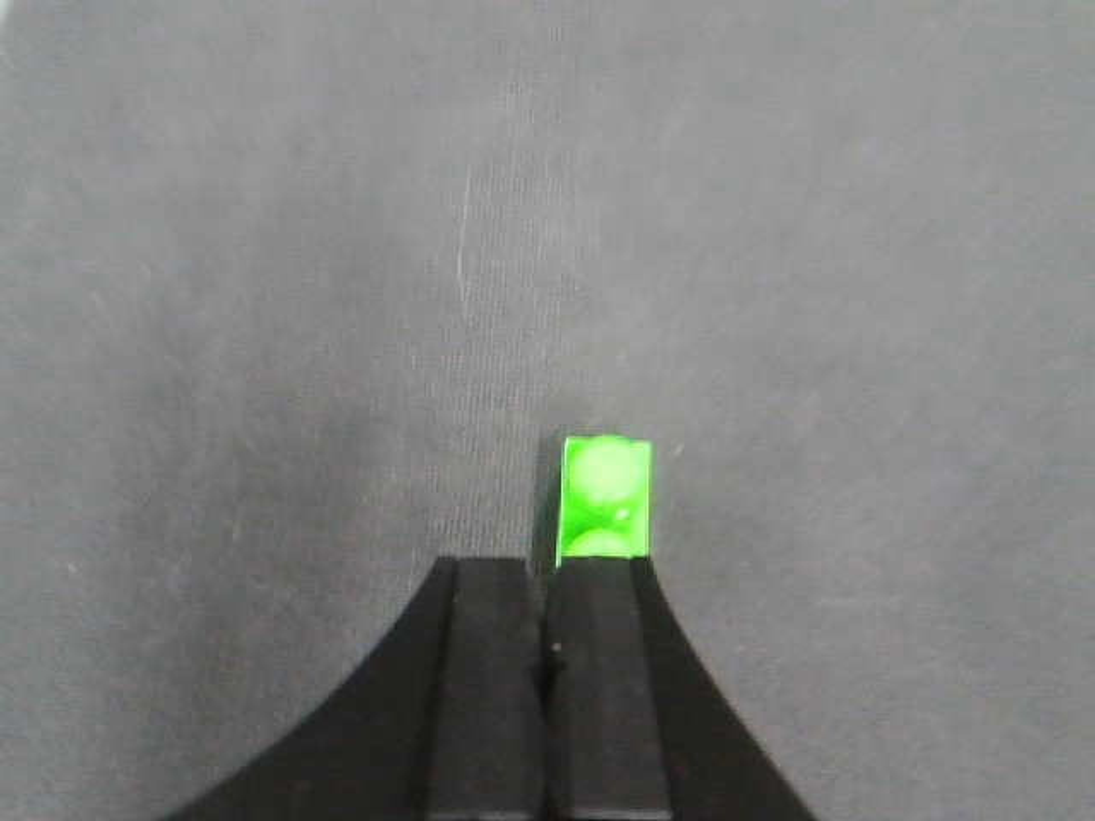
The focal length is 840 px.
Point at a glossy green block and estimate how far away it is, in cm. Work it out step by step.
Position in the image: (606, 469)
Endpoints: (562, 499), (649, 503)
Apparent span = sqrt((649 - 562)**2 + (503 - 499)**2) = 87 px
Physical span ~ 3.0 cm
Depth = focal length * physical span / apparent span = 840 * 3.0 / 87 = 29.0 cm
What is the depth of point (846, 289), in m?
0.353
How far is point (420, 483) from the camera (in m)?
0.333
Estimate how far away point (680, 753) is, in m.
0.077
